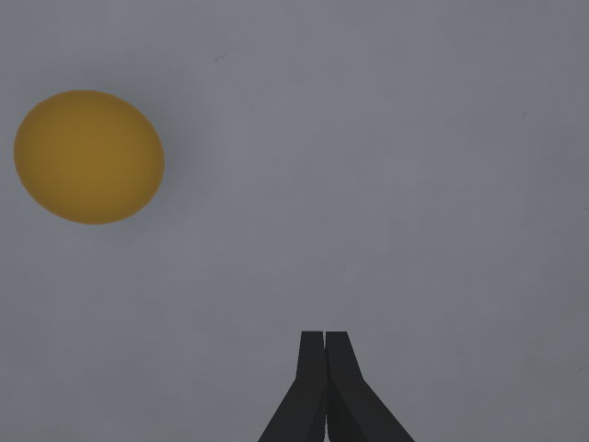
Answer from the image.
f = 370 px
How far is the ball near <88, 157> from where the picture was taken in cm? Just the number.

16.0

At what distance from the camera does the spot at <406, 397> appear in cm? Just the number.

28.4

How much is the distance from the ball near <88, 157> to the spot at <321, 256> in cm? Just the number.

14.6

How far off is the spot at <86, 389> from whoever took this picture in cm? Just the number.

26.9

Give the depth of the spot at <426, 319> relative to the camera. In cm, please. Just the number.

26.4

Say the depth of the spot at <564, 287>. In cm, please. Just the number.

26.2

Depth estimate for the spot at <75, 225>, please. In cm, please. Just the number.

23.3

